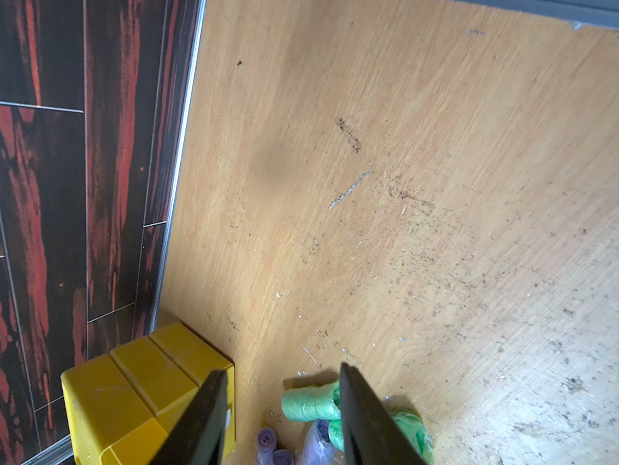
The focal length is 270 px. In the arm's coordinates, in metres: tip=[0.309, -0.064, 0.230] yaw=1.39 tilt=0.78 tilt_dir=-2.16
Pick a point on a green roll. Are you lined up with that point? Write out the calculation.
Green roll: at (310, 403)
Spot straight below the gripper: (436, 253)
Gap right in the image ≈ -0.120 m
Gap up in the image ≈ -0.206 m
Image right, in the arm's axes = (cos(yaw), sin(yaw)) = (cos(1.39), sin(1.39)) = (0.180, 0.984)
Image up, in the arm's axes = (-sin(yaw), cos(yaw)) = (-0.984, 0.180)
Move = gap right × image right + gap up × image up = -0.120 × (0.180, 0.984) + (-0.206) × (-0.984, 0.180) = (0.181, -0.155) m
Goal = tip + move = (0.309, -0.064) + (0.181, -0.155) = (0.490, -0.219) m
Distance to move = √(0.181² + (-0.155)²) = 0.238 m
Lined up (within 0.02 m)? 0.238 ≥ 0.02, so no
